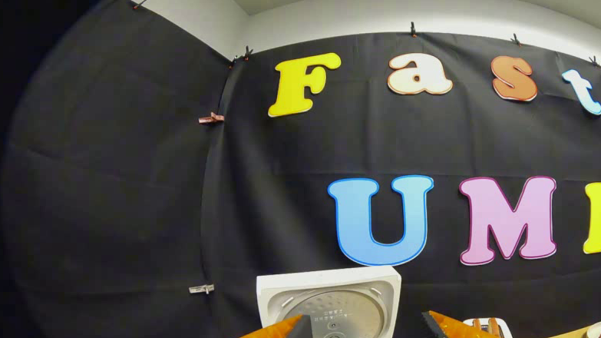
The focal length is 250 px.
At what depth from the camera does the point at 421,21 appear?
85.2cm

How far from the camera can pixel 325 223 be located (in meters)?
0.758

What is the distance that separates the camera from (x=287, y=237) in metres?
0.792

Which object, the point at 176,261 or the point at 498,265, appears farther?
the point at 176,261

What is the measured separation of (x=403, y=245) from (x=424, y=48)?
86.8 cm

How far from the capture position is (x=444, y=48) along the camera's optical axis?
0.769 m

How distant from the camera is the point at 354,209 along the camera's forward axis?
0.733 meters

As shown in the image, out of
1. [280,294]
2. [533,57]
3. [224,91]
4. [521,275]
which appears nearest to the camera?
[280,294]

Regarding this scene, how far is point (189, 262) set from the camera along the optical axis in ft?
2.581

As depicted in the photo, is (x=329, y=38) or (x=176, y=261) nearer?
(x=176, y=261)

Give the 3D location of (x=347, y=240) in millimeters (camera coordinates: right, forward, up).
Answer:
(140, 714, -247)

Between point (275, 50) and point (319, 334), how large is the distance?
48.34 inches

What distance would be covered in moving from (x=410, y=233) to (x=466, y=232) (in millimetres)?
177

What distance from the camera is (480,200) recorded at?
0.577m

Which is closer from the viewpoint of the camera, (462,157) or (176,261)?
(462,157)

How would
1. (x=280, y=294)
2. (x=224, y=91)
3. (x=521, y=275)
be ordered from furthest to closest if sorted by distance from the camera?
(x=224, y=91), (x=521, y=275), (x=280, y=294)

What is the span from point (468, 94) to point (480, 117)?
11.7 centimetres

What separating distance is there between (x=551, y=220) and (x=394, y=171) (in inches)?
22.49

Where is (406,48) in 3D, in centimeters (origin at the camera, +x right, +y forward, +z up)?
(38.7, 83.1, 58.0)

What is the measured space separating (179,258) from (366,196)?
70.0 centimetres

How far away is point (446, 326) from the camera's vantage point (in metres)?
0.088

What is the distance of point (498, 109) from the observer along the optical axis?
62.1 centimetres

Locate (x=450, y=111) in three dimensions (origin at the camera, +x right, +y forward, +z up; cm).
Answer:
(48.6, 70.0, 24.1)
